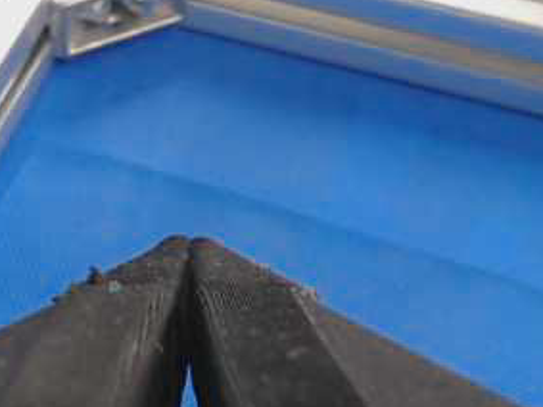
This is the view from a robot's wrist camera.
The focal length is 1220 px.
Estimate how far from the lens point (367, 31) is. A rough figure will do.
0.34 m
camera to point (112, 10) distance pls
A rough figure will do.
0.33 m
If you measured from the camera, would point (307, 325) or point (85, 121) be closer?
point (307, 325)
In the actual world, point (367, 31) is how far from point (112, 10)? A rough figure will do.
0.07 m
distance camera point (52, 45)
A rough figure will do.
0.33 m
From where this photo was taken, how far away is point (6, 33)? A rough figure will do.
0.30 m
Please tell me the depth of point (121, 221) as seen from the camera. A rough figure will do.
0.30 m
